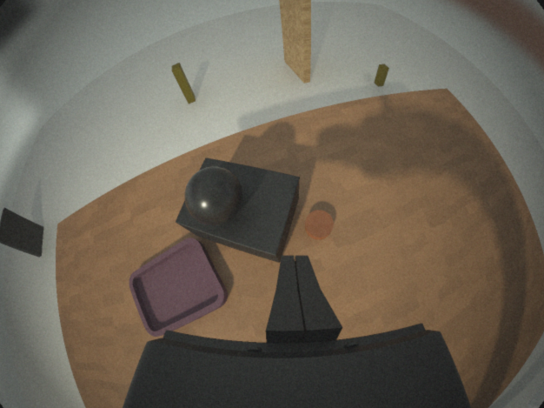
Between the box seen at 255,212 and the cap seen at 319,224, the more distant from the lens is the cap.
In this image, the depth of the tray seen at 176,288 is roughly 0.219 m.
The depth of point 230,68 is 1.817 m.
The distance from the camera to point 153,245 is 0.246 m.
